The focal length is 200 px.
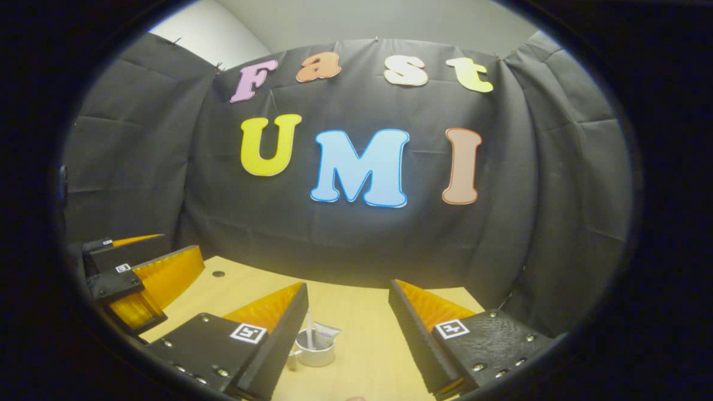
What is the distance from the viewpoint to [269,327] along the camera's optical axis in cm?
7.2

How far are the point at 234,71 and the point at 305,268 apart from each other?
1414 mm

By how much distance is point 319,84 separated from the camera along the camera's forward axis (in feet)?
2.405

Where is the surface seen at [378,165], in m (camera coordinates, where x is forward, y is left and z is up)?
(0.663, -0.079, 0.138)

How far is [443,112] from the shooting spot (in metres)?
0.640

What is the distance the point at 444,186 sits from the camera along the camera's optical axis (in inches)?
24.42

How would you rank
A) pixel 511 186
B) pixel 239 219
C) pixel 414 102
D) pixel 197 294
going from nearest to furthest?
pixel 197 294 → pixel 511 186 → pixel 414 102 → pixel 239 219

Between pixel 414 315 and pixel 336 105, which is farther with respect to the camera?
pixel 336 105

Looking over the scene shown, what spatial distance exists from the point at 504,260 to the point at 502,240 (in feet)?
0.304

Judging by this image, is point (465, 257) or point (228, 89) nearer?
point (465, 257)

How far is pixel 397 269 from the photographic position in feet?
2.175

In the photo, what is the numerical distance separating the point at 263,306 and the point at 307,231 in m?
0.643

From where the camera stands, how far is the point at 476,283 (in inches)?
22.98

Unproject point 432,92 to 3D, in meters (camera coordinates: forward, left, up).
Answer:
(0.654, -0.328, 0.518)

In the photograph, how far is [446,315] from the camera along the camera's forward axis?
0.273 feet

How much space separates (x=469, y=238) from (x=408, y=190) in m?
0.303

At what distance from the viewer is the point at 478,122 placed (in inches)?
24.03
